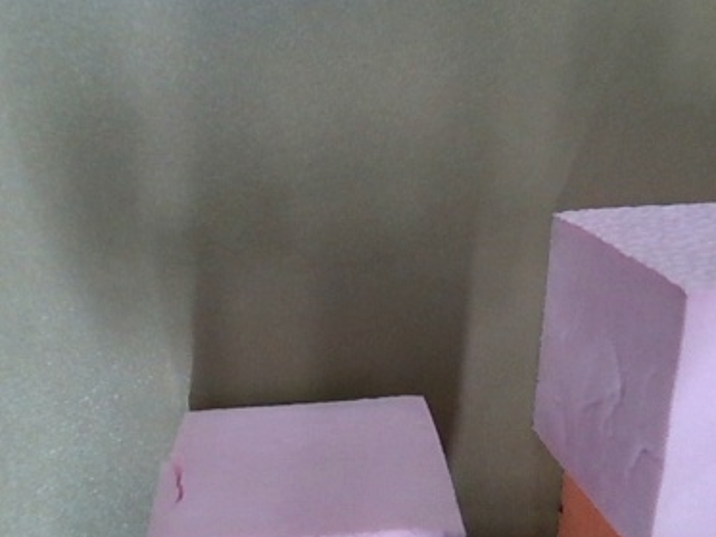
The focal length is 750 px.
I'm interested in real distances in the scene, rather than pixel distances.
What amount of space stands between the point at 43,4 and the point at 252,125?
49 mm

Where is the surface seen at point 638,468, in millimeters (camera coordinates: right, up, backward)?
(59, -42, -154)

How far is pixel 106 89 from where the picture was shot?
162 millimetres

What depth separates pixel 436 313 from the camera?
191 millimetres

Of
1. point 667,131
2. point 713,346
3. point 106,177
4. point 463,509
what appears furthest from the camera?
point 463,509

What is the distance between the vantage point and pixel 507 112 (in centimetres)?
17.9

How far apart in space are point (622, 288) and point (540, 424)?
0.193ft

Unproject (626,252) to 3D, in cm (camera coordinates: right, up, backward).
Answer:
(5.7, 0.3, -15.7)

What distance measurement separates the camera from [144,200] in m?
0.170

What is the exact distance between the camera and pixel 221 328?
182 millimetres

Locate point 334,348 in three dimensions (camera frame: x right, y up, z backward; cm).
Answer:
(-0.6, -2.0, -18.9)

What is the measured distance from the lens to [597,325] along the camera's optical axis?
169 millimetres

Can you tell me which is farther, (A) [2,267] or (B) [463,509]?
(B) [463,509]

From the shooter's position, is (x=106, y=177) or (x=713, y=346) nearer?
(x=713, y=346)

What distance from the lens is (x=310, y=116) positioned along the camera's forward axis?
6.73 inches

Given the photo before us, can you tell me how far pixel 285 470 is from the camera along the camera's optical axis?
15.0 cm

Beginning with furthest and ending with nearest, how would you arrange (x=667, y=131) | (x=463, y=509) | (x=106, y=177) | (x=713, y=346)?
(x=463, y=509) > (x=667, y=131) > (x=106, y=177) > (x=713, y=346)

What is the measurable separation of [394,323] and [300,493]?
0.061m

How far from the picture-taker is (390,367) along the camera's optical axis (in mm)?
193

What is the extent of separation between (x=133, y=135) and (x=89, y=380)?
61 millimetres

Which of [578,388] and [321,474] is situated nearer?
[321,474]

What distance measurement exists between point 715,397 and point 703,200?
7.2 cm

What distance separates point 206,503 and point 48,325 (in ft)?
0.212
